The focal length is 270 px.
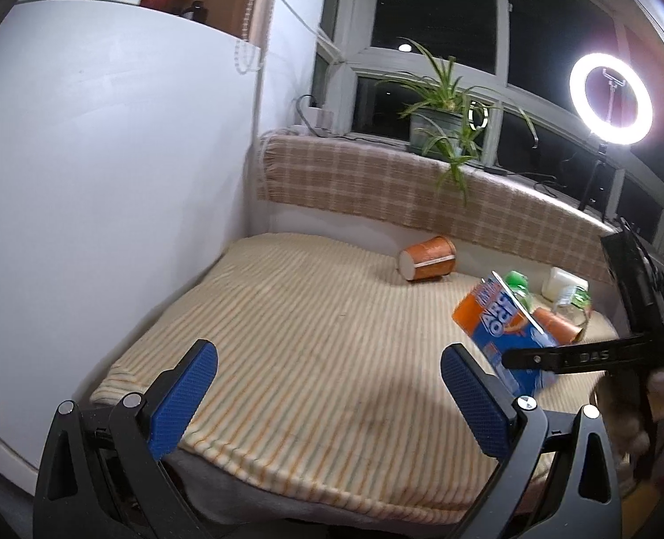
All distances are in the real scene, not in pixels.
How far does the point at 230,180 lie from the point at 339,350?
0.377 m

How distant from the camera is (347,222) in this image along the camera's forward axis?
21.26 inches

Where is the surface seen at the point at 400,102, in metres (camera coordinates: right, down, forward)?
(0.329, -0.788, 1.090)

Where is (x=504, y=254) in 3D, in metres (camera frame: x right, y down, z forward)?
(0.355, -0.029, 0.480)

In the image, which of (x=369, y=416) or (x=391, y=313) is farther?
(x=391, y=313)

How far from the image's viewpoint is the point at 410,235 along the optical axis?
1.699ft

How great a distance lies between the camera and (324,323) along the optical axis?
32.7cm

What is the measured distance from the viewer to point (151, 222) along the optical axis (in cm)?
30.5

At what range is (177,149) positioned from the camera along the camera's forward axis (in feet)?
1.035

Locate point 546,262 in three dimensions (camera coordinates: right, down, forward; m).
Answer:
(0.465, -0.016, 0.454)

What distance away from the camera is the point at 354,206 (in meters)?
0.520

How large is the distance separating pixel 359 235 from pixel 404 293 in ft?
0.587

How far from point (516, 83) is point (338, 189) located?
3.920ft

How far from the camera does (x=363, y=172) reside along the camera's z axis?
1.587ft

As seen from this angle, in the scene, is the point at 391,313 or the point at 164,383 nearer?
the point at 164,383

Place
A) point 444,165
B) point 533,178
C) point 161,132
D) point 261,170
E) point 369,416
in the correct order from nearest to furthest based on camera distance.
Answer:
point 369,416 < point 161,132 < point 444,165 < point 261,170 < point 533,178

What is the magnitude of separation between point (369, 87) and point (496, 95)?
615mm

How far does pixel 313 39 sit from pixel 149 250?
73.9cm

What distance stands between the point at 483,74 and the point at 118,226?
142.4 cm

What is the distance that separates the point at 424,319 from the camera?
14.13 inches

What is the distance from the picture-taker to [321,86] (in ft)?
3.342

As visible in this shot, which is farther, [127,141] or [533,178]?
[533,178]

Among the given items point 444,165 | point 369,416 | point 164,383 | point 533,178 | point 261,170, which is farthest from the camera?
point 533,178
